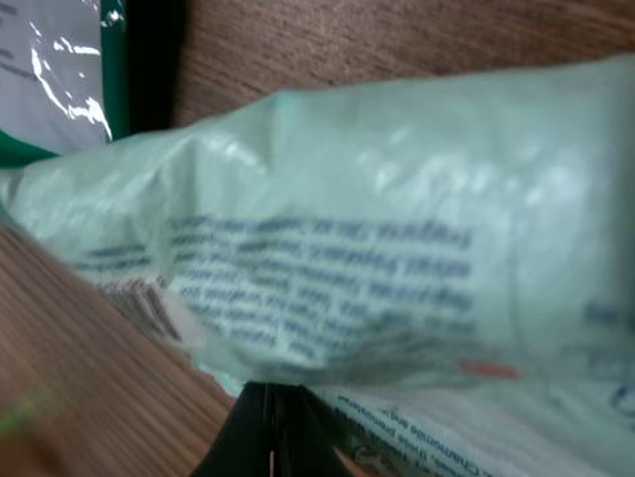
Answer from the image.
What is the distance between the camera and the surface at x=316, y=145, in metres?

0.076 m from the camera.

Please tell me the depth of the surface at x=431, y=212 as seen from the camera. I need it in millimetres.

Roughly 67 mm from the viewpoint.

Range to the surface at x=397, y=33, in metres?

Somewhere near 0.075 m.

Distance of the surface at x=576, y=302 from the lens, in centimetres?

Approximately 6.2 cm.

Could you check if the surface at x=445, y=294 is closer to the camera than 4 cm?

Nope.

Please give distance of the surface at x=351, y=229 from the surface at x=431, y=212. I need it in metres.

Roughly 0.013 m in a straight line.

